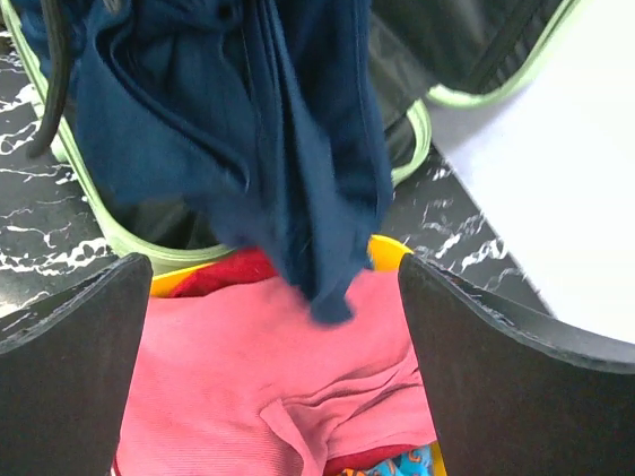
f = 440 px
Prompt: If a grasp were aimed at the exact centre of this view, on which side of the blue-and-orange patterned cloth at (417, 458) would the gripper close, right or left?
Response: left

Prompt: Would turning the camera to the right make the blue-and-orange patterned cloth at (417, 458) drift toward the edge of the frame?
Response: no

